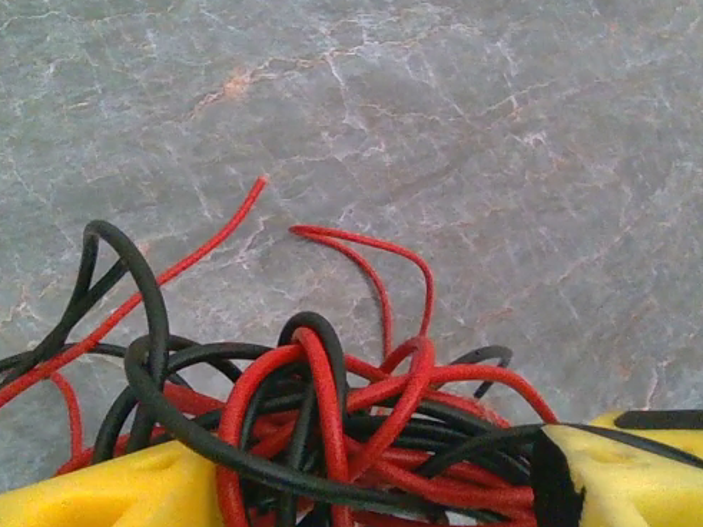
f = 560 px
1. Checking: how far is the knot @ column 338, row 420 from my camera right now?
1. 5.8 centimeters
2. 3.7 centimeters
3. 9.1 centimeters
3. 9.1 centimeters
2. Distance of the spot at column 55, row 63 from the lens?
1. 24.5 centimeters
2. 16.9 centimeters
1. 24.5 centimeters
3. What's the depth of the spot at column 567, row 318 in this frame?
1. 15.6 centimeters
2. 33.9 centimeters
2. 33.9 centimeters
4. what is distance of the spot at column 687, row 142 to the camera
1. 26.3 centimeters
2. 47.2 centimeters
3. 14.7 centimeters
2. 47.2 centimeters
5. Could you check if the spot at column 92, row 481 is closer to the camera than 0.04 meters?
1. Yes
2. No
2. No
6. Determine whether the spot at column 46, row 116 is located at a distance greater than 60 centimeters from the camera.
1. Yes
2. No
2. No
